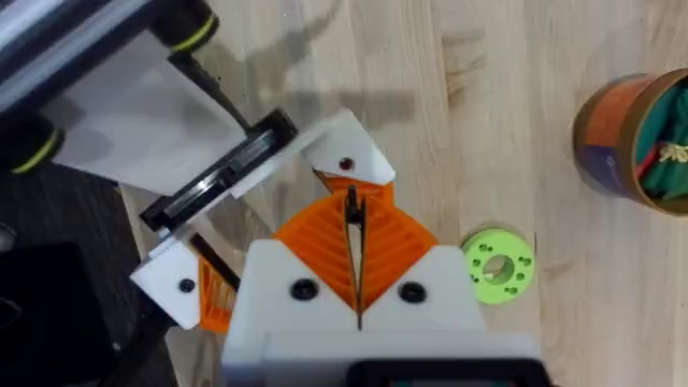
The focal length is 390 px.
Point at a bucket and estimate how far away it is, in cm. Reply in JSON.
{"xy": [634, 133], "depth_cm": 35.0}
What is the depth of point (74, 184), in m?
1.25
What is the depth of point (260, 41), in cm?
39.5
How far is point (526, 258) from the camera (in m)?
0.45
